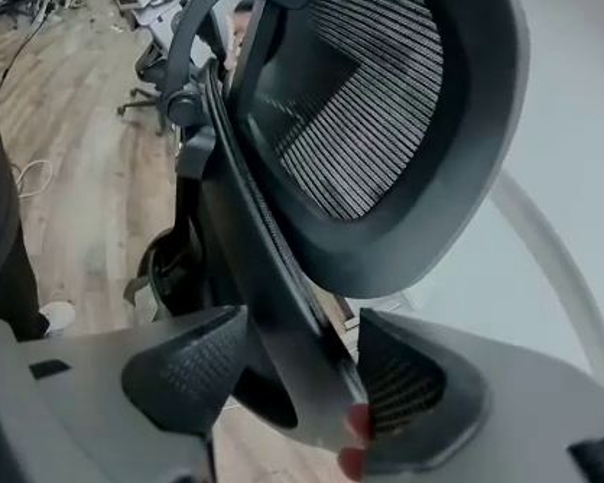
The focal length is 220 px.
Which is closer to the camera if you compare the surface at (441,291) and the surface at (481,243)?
The surface at (481,243).
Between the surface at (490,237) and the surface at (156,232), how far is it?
Roughly 76.7 inches.
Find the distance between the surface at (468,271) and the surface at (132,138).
Roughly 97.1 inches.
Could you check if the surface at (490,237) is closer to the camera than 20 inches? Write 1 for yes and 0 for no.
0
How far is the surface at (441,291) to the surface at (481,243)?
Roughly 15.7 inches.
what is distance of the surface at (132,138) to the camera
Roughly 48.6 inches.
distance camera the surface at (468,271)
Roughly 46.6 inches.
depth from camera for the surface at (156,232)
Roughly 42.9 inches.
